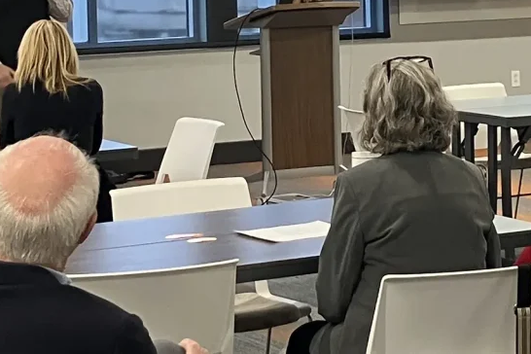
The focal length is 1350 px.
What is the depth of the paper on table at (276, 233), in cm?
398.6
